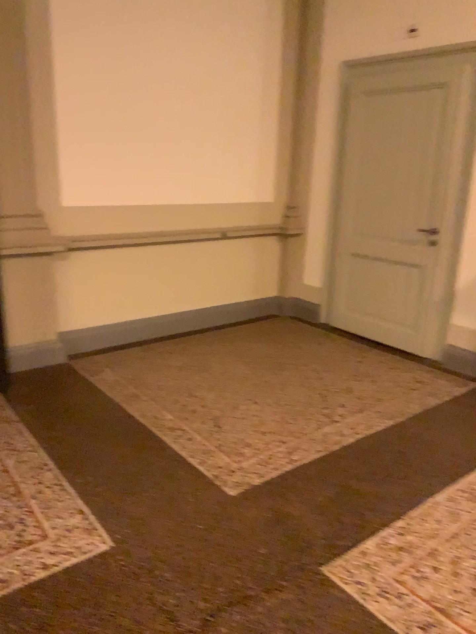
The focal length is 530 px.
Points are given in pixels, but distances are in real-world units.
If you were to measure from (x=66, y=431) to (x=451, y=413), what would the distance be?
7.45 ft

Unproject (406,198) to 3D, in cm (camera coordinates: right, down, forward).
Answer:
(130, -86, 404)

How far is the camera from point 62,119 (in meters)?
3.68

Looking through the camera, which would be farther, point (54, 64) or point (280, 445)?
point (54, 64)

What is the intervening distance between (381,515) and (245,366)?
1.78 metres

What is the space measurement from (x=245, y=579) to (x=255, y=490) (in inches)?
21.8

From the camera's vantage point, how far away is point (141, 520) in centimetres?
218

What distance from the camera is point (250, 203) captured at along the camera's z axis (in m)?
4.95

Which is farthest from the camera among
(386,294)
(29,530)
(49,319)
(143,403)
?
(386,294)

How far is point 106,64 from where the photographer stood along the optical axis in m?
3.80

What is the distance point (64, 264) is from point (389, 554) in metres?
2.95

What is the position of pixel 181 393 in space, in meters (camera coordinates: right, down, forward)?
(-0.36, 0.54, 3.41)

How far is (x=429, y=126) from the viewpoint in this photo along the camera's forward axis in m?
3.81

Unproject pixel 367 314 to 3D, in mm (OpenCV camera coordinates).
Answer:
(1106, 38, 4496)

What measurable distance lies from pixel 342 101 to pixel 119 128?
1.85 metres

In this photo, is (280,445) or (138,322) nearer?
(280,445)

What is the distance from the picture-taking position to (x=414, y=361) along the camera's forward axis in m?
4.10

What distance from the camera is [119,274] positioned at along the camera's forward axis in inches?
168

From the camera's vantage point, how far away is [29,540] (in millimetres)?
2043

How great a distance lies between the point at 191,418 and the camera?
121 inches

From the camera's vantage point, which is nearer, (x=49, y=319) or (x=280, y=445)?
(x=280, y=445)

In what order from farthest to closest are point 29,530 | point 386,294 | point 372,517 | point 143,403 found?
point 386,294 > point 143,403 > point 372,517 > point 29,530

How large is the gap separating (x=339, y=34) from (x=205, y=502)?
3.89 meters
